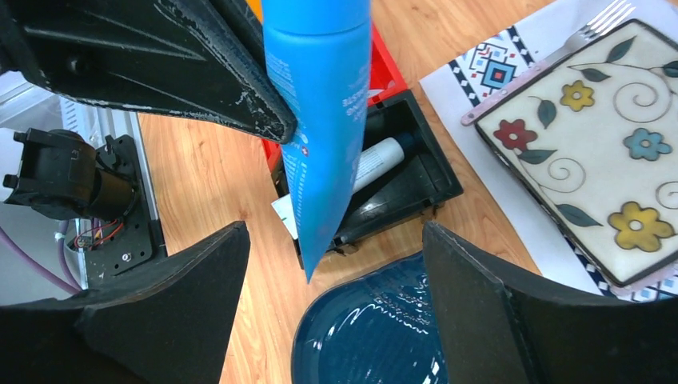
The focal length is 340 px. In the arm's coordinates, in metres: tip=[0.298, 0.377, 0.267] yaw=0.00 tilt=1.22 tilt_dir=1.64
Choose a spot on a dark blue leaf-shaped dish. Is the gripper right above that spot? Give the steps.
Dark blue leaf-shaped dish: pixel (365, 339)
Where the gripper would land: (321, 231)
Offset right in the image ≈ -0.012 m (measured in the arm's xy plane; from this camera angle, the point appears right of the landing spot)
Offset up in the image ≈ -0.061 m
Image right, in the arm's axes = (cos(yaw), sin(yaw)) = (cos(0.00), sin(0.00)) = (1.000, 0.000)
Image up, in the arm's axes = (-sin(yaw), cos(yaw)) = (0.000, 1.000)
Move = offset right × image right + offset up × image up = -0.012 × (1.000, 0.000) + (-0.061) × (0.000, 1.000) = (-0.012, -0.061) m
Target = tip + move = (0.298, 0.377) + (-0.012, -0.061) = (0.286, 0.316) m
Distance to move = √((-0.012)² + (-0.061)²) = 0.062 m
Lined up (within 0.02 m)? 0.062 ≥ 0.02, so no
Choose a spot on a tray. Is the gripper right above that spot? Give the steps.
Tray: pixel (580, 132)
Where the gripper would land: (321, 231)
Offset right in the image ≈ 0.224 m
Offset up in the image ≈ 0.143 m
Image right, in the arm's axes = (cos(yaw), sin(yaw)) = (cos(0.00), sin(0.00)) = (1.000, 0.000)
Image up, in the arm's axes = (-sin(yaw), cos(yaw)) = (0.000, 1.000)
Move = offset right × image right + offset up × image up = 0.224 × (1.000, 0.000) + 0.143 × (0.000, 1.000) = (0.224, 0.143) m
Target = tip + move = (0.298, 0.377) + (0.224, 0.143) = (0.522, 0.520) m
Distance to move = √(0.224² + 0.143²) = 0.266 m
Lined up (within 0.02 m)? 0.266 ≥ 0.02, so no
